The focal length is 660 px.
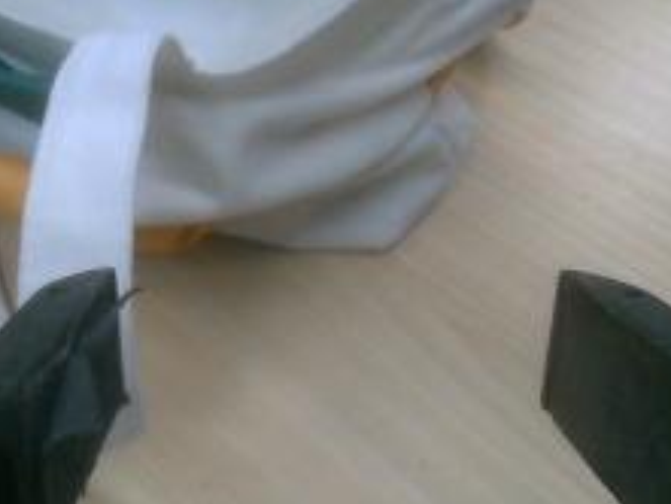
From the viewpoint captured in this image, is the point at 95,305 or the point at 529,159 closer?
the point at 95,305

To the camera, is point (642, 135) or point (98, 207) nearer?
point (98, 207)

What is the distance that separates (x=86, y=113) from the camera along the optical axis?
0.132m

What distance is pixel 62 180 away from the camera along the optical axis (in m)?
0.128

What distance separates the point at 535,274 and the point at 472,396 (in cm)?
5.3

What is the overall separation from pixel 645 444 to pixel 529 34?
26.6cm

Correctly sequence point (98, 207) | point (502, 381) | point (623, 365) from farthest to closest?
point (502, 381)
point (98, 207)
point (623, 365)

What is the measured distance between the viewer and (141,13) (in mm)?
174

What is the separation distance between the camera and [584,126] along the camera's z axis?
28.0cm

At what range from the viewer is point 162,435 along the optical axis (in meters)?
0.193

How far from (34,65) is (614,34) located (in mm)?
257

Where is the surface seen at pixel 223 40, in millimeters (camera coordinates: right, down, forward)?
(-30, -55, 171)

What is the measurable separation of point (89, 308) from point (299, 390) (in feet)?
0.422

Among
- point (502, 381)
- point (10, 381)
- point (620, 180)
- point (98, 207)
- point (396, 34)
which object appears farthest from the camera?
point (620, 180)

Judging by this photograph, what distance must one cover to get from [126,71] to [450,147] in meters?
0.129

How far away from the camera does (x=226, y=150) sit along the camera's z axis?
6.75 inches

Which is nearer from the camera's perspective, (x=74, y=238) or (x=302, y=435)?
(x=74, y=238)

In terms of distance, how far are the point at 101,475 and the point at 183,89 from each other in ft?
0.368

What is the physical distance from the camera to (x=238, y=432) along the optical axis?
195mm

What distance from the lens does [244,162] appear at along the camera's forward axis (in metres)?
0.175

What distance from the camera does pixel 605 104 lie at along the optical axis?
0.289 m

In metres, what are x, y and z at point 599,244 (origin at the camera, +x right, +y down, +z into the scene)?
(0.093, -0.003, 0.245)

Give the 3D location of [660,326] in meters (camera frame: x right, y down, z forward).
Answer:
(0.039, 0.009, 0.084)
